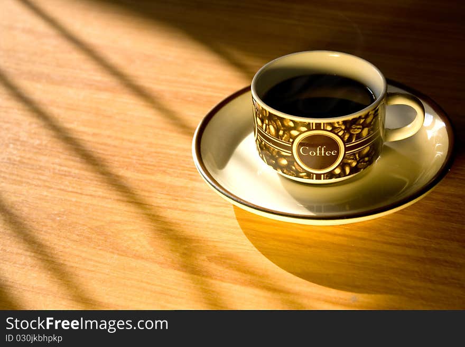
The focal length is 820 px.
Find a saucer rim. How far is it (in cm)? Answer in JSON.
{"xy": [325, 218], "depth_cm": 44.3}
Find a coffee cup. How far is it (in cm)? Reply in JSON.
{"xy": [324, 115], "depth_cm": 48.6}
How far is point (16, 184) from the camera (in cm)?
54.4
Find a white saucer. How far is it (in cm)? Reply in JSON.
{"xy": [319, 201], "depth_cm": 48.3}
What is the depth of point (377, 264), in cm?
46.3
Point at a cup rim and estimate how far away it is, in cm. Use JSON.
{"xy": [320, 119], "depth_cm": 45.5}
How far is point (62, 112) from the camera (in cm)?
60.7
